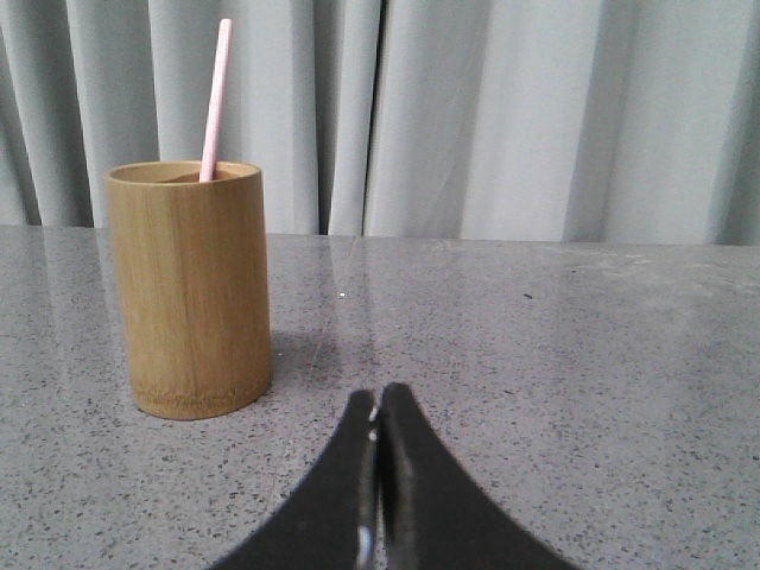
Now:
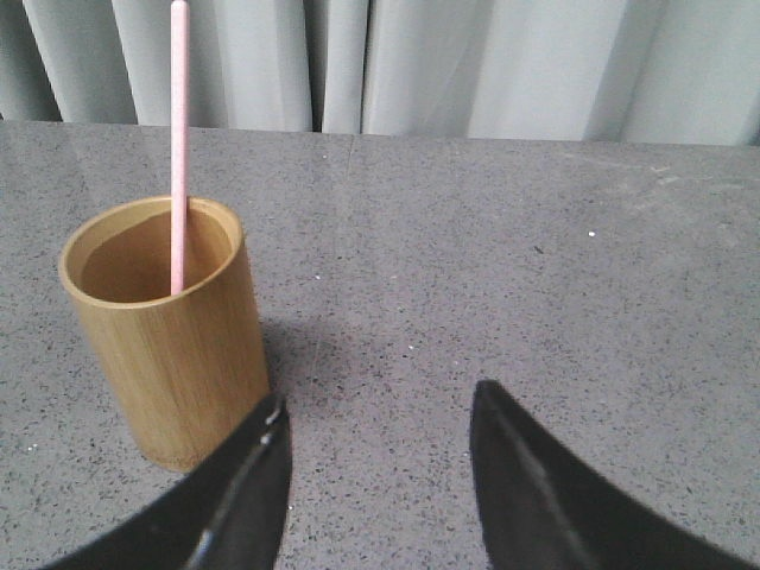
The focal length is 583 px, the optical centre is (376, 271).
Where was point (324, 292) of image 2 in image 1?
[326, 316]
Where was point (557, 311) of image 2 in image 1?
[549, 330]
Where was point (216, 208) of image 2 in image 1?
[239, 165]
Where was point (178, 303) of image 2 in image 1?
[204, 188]
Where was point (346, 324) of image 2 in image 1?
[346, 334]
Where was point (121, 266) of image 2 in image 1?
hidden
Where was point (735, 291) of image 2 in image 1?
[718, 321]
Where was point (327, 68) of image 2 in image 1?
[333, 178]
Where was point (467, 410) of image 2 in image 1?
[464, 385]
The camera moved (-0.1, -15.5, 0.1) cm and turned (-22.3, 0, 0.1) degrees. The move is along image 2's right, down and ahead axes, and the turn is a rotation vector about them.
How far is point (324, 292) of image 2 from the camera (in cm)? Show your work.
Same point in image 1: (326, 316)
Lens distortion: small
Corrected for the turn = (326, 316) rotated by (22.3, 0, -0.1) degrees = (323, 83)
Shift in y = 83 - 292 = -209 px
Pixels from centre = 83 - 271 = -188 px
Depth = (focal length * move down - pixels from centre * move ahead) / shift = (583 * (-15.5) - (-188) * 0.1) / (-209) = (-9036.5 - (-18.8)) / (-209) = -9017.7 / (-209) = 43.1 cm
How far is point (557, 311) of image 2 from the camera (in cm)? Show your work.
Same point in image 1: (549, 330)
Lens distortion: small
Corrected for the turn = (549, 330) rotated by (22.3, 0, -0.1) degrees = (555, 98)
Shift in y = 98 - 311 = -213 px
Pixels from centre = 98 - 271 = -173 px
Depth = (focal length * move down - pixels from centre * move ahead) / shift = (583 * (-15.5) - (-173) * 0.1) / (-213) = (-9036.5 - (-17.3)) / (-213) = -9019.2 / (-213) = 42.3 cm
